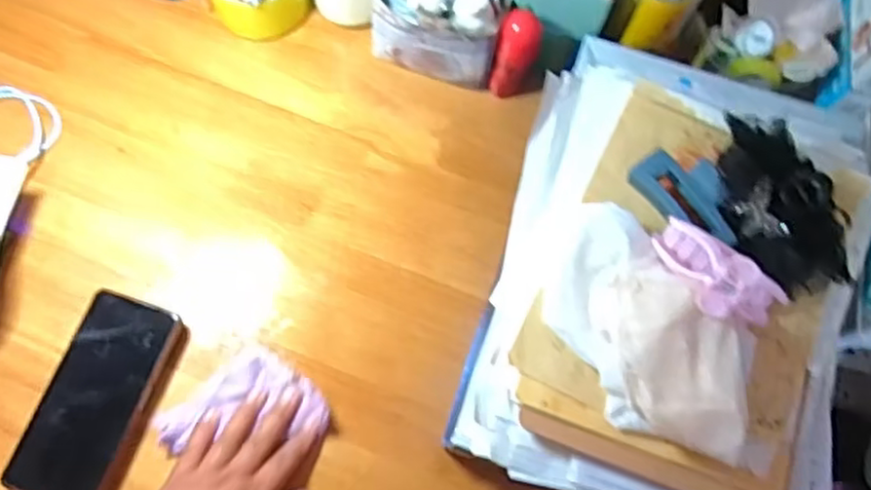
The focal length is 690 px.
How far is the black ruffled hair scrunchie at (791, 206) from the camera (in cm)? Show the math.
Edge pixels: (727, 113), (799, 293)
Actual span ≈ 13.6 cm
Span in pixels = √((799 − 727)² + (293 − 113)²) = 194 px
Distance from the camera = focal length × actual span ÷ span in pixels = 690 × 13.6 ÷ 194 = 48.4 cm
